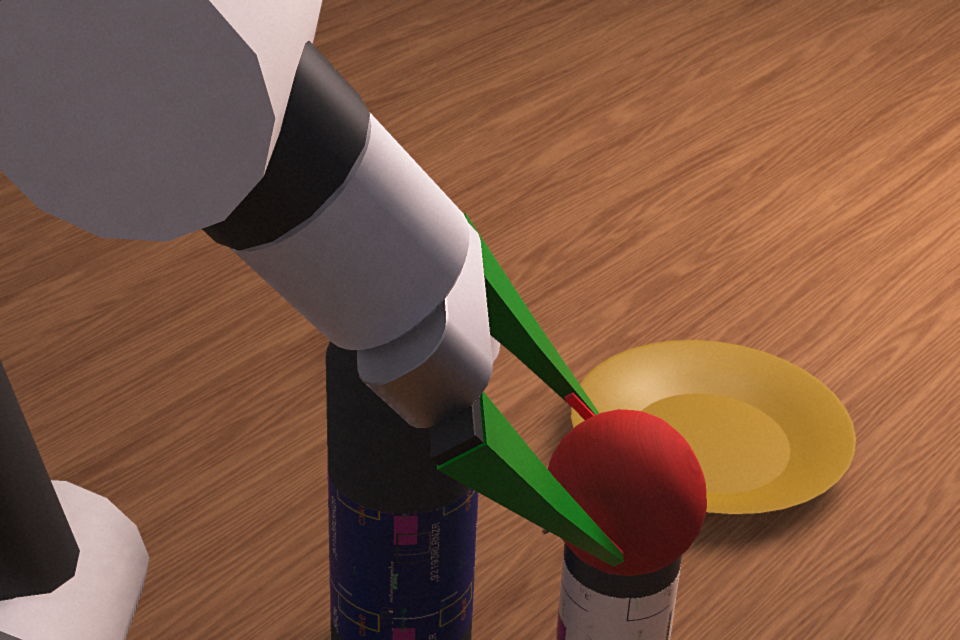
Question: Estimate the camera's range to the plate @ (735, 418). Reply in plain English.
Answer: Its depth is about 1249 millimetres.

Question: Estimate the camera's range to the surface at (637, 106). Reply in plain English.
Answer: Its depth is about 1692 millimetres.

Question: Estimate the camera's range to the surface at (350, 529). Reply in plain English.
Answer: Its depth is about 934 millimetres.

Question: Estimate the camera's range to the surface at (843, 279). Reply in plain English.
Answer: Its depth is about 1428 millimetres.

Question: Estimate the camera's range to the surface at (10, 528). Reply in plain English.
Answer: Its depth is about 747 millimetres.

